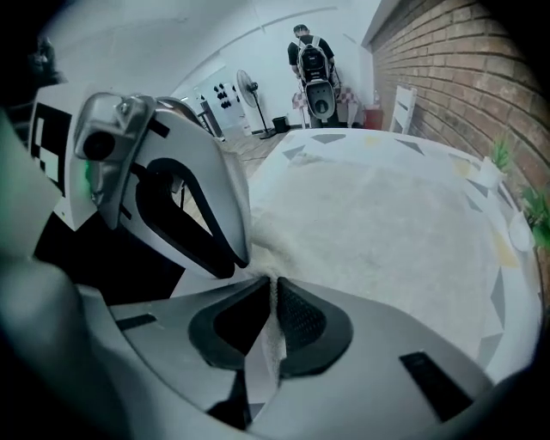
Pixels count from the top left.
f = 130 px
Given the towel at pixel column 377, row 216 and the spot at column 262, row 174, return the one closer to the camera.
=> The towel at pixel column 377, row 216.
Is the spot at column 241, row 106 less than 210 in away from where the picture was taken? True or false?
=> True.
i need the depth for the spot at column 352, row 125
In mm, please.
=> 1603 mm.
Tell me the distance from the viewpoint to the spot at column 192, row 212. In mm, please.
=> 1607 mm.
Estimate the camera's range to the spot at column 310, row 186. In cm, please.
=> 17.8 cm.
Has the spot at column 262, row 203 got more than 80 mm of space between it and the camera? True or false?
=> True.
